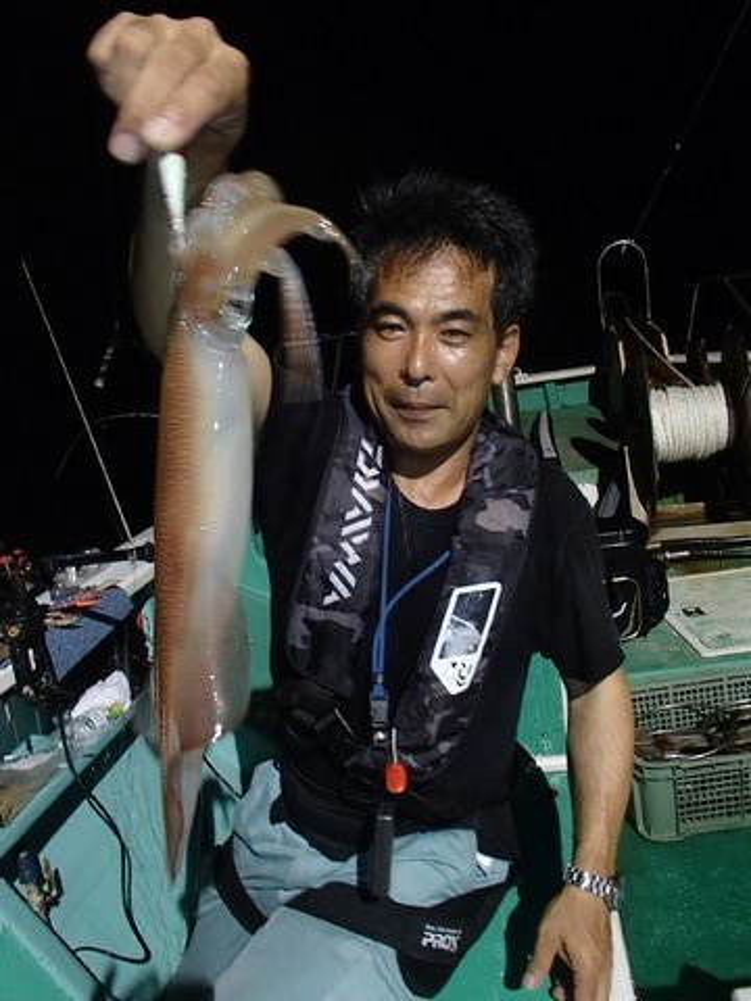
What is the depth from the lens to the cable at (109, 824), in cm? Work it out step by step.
Edge pixels: (66, 716), (80, 961)
Actual size across the line of sight ≈ 30.7 cm
Size in pixels = √((80 - 66)² + (961 - 716)²) = 245 px
Focal length ≈ 810 px
Distance from the camera = focal length · actual size / size in pixels = 810 · 30.7 / 245 = 101.5 cm
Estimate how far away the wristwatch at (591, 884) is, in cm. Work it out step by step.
Edge pixels: (566, 868), (619, 897)
Actual size across the line of sight ≈ 7.3 cm
Size in pixels = √((619 - 566)² + (897 - 868)²) = 60 px
Distance from the camera = focal length · actual size / size in pixels = 810 · 7.3 / 60 = 98.5 cm
